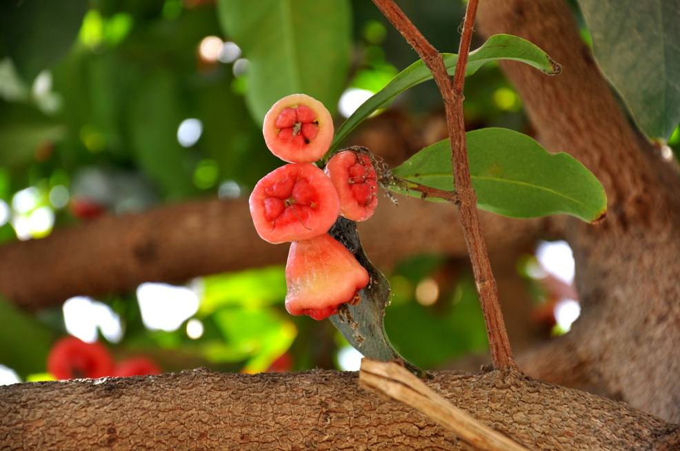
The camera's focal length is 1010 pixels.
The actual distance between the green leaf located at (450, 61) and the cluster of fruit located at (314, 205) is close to 11.3 centimetres.
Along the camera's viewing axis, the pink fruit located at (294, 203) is 50.0 centimetres out.
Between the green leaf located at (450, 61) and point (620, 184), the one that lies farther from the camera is point (620, 184).
